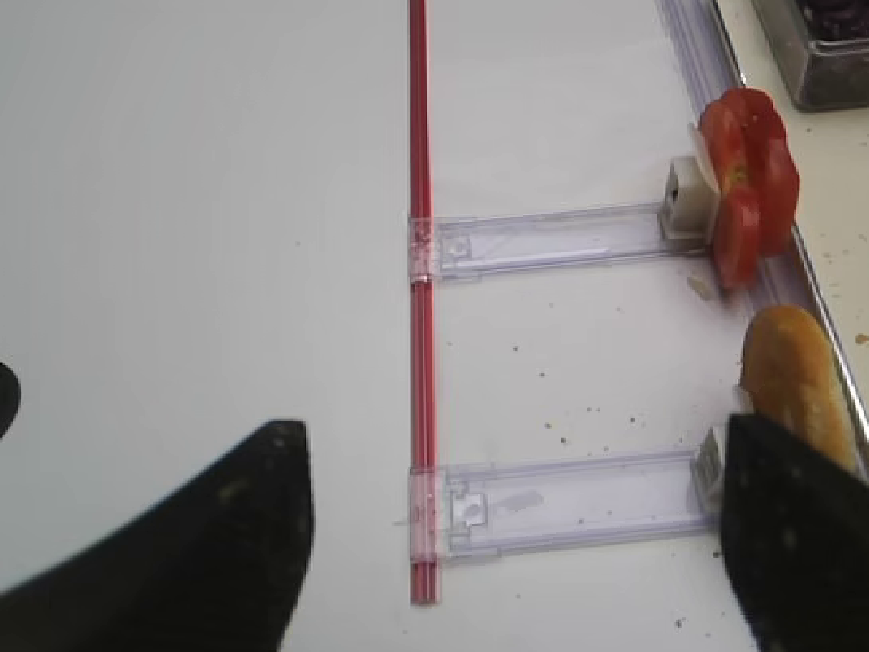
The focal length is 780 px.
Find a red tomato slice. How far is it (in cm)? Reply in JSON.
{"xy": [735, 239], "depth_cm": 34.5}
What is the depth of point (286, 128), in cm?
46.3
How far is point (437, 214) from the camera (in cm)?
42.1
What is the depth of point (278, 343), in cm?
38.2
